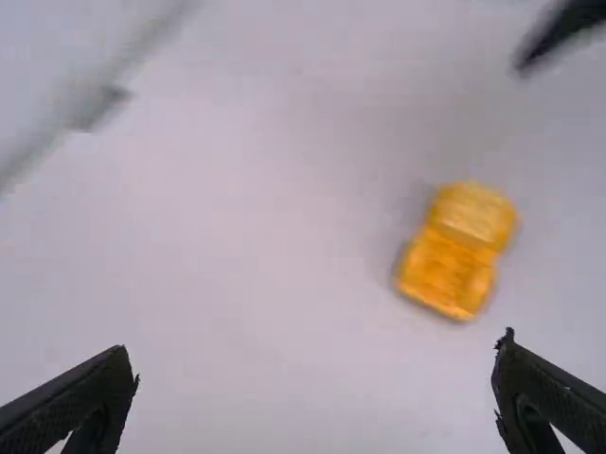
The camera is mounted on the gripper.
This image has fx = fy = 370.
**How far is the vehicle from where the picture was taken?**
Estimated at 9.9 inches.

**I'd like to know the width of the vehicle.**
That'd be about 2.1 inches.

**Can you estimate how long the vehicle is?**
I'd say 3.7 inches.

